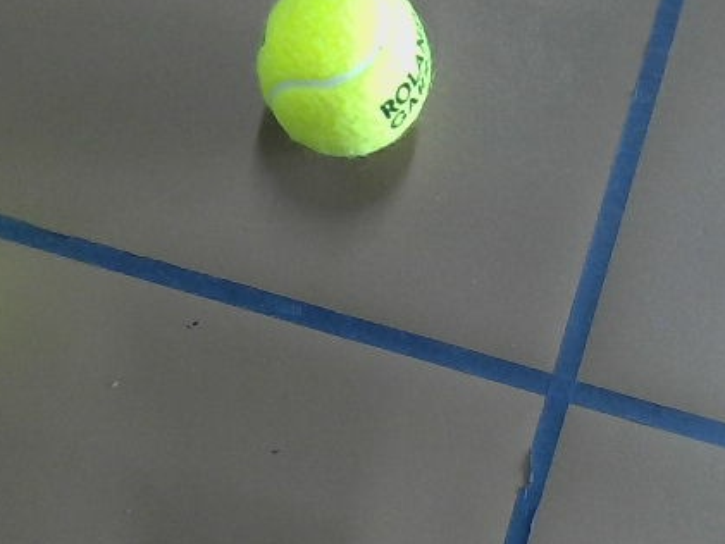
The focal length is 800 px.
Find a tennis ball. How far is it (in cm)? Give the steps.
Location: (345, 52)
Edge pixels: (257, 63), (431, 63)
Size in pixels = 431 - 257 = 174 px
Actual size ~ 6.5 cm
Distance from the camera = focal length * actual size / size in pixels = 800 * 6.5 / 174 = 29.9 cm
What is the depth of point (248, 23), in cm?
35.1
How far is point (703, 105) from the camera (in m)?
0.345
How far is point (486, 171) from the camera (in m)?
0.345
